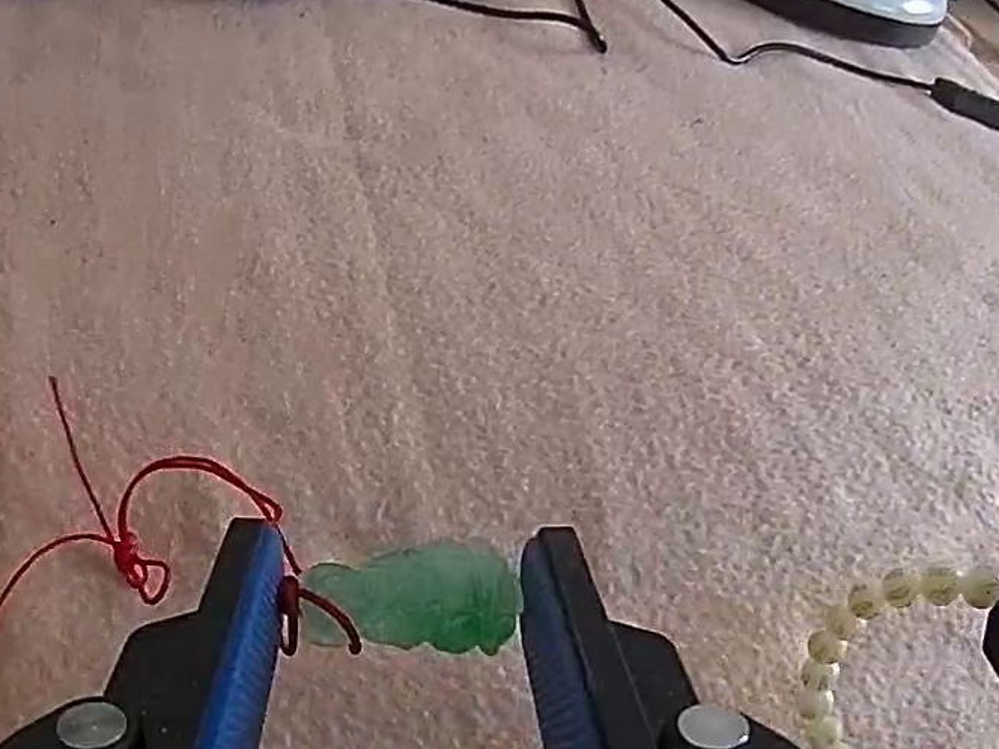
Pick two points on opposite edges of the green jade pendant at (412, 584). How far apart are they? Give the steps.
Real size ~ 1.4 cm
Edge pixels: (412, 546), (412, 648)
Size in the image = 648 - 546 = 102 px
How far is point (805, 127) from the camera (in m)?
0.350
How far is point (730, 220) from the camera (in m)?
0.293
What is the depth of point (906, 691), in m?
0.177
